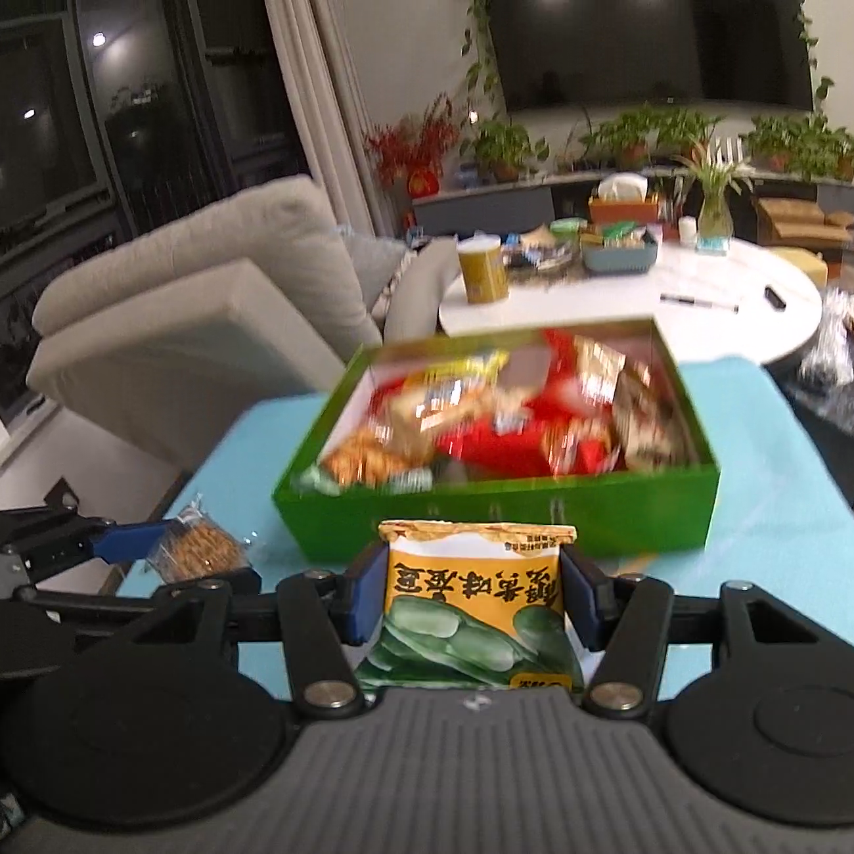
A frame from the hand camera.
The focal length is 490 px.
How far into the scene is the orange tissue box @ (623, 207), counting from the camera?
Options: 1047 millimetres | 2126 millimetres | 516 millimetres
1047 millimetres
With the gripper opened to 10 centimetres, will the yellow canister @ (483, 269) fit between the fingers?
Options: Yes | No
Yes
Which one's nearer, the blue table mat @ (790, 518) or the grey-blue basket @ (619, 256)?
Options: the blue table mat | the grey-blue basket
the blue table mat
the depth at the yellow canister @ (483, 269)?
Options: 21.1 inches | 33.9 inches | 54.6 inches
33.9 inches
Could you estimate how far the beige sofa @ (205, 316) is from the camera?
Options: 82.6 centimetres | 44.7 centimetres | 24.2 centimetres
44.7 centimetres
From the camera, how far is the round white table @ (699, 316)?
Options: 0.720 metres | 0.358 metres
0.720 metres
